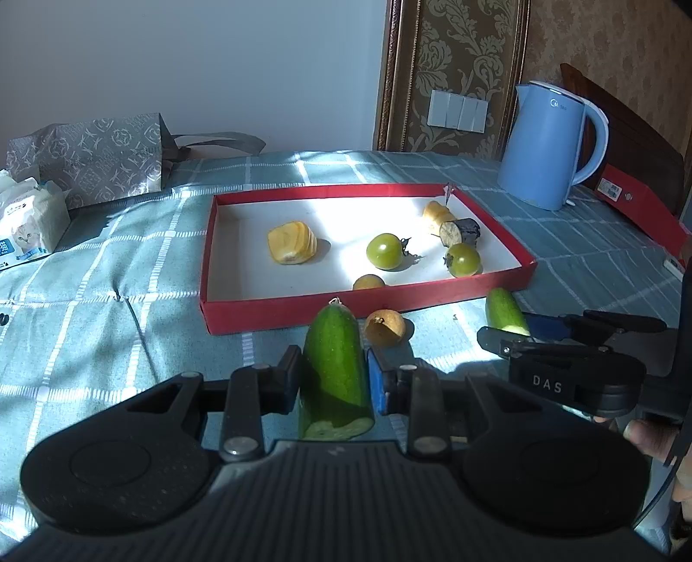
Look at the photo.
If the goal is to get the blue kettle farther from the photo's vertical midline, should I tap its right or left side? left
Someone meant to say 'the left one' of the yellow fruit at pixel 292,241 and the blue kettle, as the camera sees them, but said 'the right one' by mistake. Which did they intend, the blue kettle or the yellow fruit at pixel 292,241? the yellow fruit
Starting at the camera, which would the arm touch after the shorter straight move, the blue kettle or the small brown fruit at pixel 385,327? the small brown fruit
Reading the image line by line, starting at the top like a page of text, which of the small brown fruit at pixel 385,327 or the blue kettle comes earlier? the blue kettle
